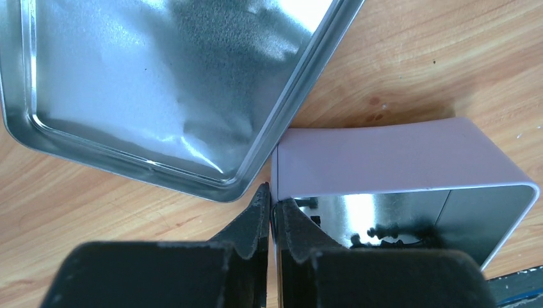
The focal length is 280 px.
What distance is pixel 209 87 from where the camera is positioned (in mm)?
133

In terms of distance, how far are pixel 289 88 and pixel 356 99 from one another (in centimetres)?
3.9

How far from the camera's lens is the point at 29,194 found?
0.169m

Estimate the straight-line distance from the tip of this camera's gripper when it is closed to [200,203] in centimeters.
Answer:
6.3

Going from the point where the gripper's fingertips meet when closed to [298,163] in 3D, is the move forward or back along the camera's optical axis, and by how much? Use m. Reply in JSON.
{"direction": "back", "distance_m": 0.018}

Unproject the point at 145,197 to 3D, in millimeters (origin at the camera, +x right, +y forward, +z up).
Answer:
(-85, 179, -27)

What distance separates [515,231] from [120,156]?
1.048 ft

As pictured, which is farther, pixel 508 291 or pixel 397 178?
pixel 508 291

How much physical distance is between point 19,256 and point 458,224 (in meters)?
0.303

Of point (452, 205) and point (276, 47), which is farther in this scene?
point (452, 205)

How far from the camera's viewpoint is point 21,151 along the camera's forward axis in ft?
0.488

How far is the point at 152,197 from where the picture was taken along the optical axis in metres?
0.179

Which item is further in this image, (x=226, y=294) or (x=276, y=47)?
(x=276, y=47)

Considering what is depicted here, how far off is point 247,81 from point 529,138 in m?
0.182

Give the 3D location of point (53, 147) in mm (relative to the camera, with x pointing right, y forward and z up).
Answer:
(-114, 140, 5)

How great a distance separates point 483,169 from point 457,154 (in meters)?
0.011

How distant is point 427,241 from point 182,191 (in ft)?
0.549

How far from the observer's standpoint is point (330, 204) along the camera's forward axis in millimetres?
180

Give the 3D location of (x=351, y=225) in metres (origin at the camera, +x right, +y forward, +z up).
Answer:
(0.052, 0.192, -0.048)

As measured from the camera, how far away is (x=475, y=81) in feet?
0.479

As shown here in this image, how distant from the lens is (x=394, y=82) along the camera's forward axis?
143 millimetres

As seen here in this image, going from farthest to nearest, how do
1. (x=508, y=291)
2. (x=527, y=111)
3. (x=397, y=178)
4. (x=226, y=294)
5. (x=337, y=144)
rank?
(x=508, y=291) > (x=527, y=111) > (x=337, y=144) > (x=397, y=178) > (x=226, y=294)

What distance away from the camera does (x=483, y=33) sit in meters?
0.130

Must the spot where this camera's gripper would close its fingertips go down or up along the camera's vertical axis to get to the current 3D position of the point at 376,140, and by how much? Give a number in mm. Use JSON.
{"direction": "up", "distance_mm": 25}

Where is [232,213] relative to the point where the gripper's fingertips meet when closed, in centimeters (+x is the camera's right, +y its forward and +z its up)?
(-2.9, 4.7, -2.3)

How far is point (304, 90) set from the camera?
13.6 centimetres

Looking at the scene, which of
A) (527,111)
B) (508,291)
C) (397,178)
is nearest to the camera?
(397,178)
